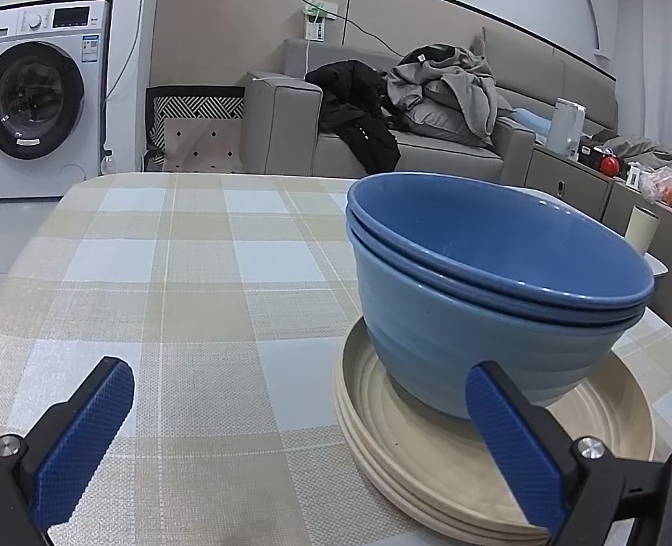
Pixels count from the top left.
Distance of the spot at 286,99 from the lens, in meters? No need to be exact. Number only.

1.54

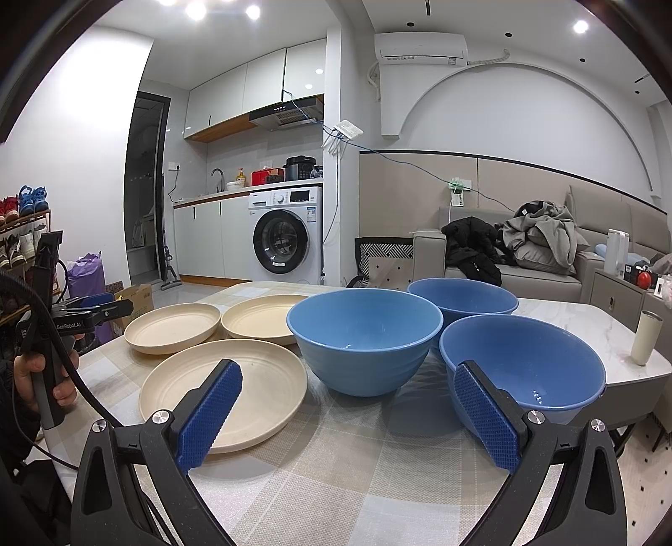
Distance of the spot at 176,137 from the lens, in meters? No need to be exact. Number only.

2.44

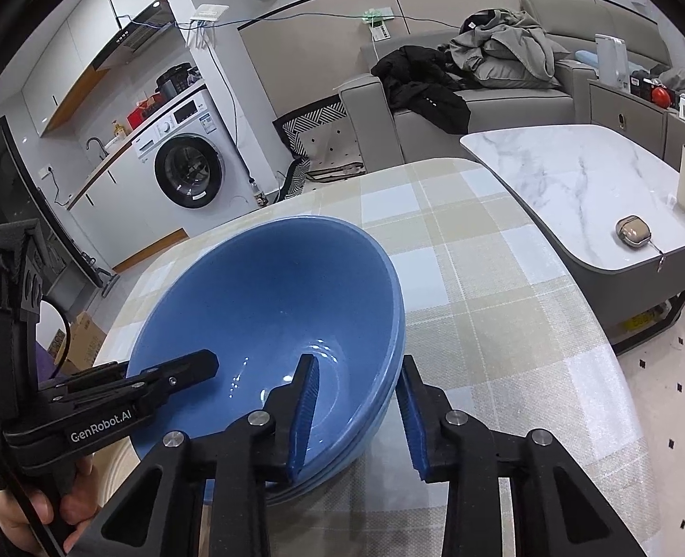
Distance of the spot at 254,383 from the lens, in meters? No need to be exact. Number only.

0.20

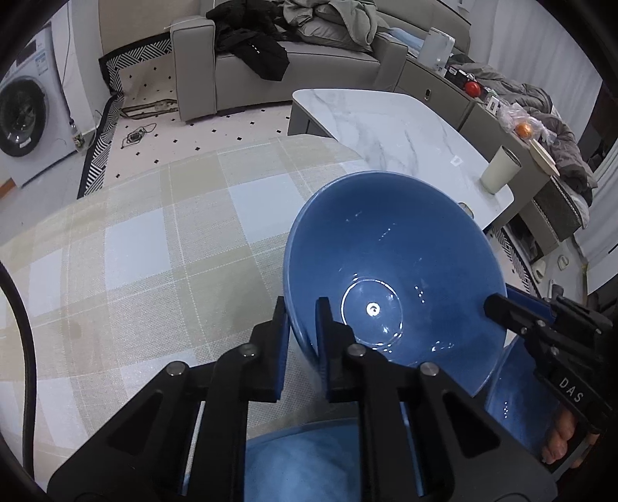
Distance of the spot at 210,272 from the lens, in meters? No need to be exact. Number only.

0.21

